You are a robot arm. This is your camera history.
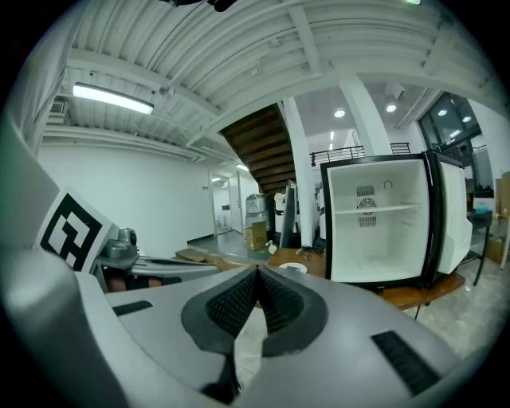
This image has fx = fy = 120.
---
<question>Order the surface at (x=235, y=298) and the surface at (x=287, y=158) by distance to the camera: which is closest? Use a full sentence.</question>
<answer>Between the surface at (x=287, y=158) and the surface at (x=235, y=298), the nearer to the camera turns out to be the surface at (x=235, y=298).</answer>
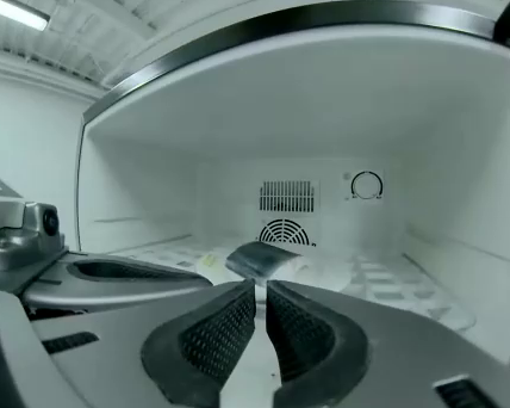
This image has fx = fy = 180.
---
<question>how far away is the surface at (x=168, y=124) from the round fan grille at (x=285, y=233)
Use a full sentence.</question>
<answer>Going straight from the round fan grille at (x=285, y=233) to the surface at (x=168, y=124) covers 230 mm.</answer>
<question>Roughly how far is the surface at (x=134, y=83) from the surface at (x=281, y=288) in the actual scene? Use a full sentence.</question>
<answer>The surface at (x=134, y=83) and the surface at (x=281, y=288) are 187 mm apart.</answer>
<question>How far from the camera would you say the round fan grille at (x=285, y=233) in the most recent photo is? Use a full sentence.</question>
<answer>The depth of the round fan grille at (x=285, y=233) in the most recent photo is 294 mm.</answer>
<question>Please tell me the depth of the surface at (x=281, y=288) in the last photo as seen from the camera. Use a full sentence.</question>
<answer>Measured from the camera, the surface at (x=281, y=288) in the last photo is 91 mm away.</answer>
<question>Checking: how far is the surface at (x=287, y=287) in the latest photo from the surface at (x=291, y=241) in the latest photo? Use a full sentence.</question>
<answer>The distance separating the surface at (x=287, y=287) in the latest photo and the surface at (x=291, y=241) in the latest photo is roughly 204 mm.</answer>
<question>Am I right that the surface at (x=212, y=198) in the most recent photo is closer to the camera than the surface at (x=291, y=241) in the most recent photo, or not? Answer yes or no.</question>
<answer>No.</answer>
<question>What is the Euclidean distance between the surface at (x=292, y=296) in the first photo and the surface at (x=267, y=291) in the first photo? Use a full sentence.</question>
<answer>A string stretched from the surface at (x=292, y=296) in the first photo to the surface at (x=267, y=291) in the first photo would measure 29 mm.</answer>
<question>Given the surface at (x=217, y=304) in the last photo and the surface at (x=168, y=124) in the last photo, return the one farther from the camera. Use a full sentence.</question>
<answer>Comparing the surface at (x=217, y=304) in the last photo with the surface at (x=168, y=124) in the last photo, the object at greater depth is the surface at (x=168, y=124) in the last photo.</answer>
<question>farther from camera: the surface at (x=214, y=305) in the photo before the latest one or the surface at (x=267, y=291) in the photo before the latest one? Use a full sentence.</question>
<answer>Out of the surface at (x=214, y=305) in the photo before the latest one and the surface at (x=267, y=291) in the photo before the latest one, the one further from the camera is the surface at (x=267, y=291) in the photo before the latest one.</answer>
